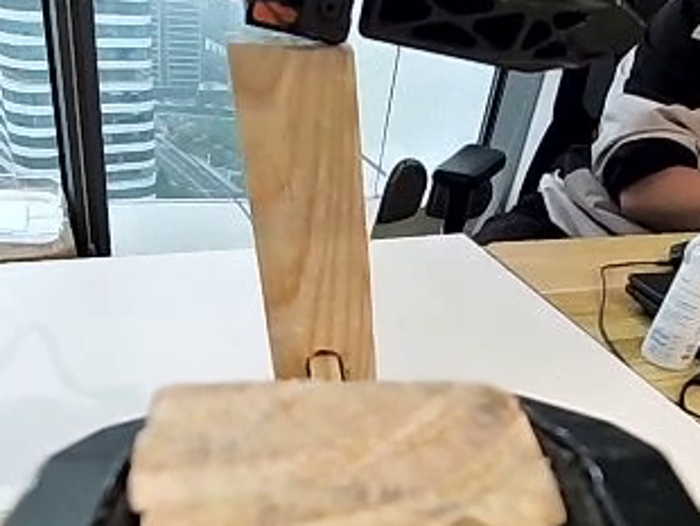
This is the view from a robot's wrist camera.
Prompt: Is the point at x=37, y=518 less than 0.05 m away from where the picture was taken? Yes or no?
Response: no

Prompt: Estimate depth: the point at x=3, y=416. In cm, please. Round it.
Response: Estimated at 37 cm.

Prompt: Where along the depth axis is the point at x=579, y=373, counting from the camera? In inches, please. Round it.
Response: Looks like 18 in.

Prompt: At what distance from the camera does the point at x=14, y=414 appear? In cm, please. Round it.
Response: Somewhere near 37 cm.

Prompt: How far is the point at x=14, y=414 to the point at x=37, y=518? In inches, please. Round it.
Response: My estimate is 14 in.

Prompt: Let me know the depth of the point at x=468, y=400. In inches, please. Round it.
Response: The point at x=468, y=400 sits about 3 in away.

